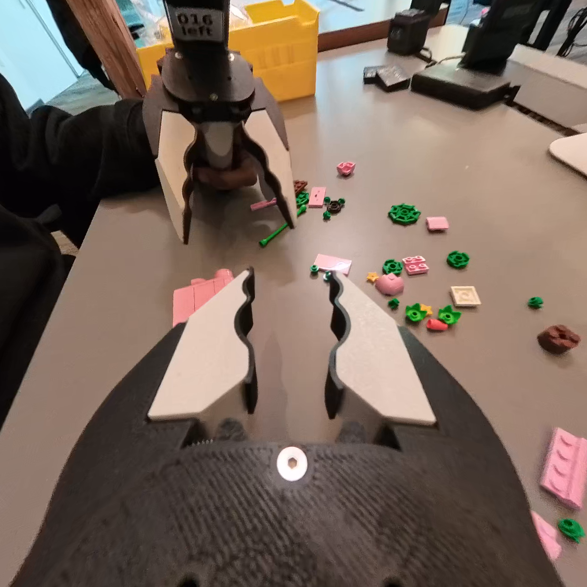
[INFO] point (288, 67)/point (38, 90) closer to camera: point (288, 67)
[INFO] point (515, 24)/point (556, 453) closer to camera: point (556, 453)
[INFO] point (416, 408)/point (98, 355) closer to camera: point (416, 408)
[INFO] point (398, 164) distance from viewpoint: 0.301 metres
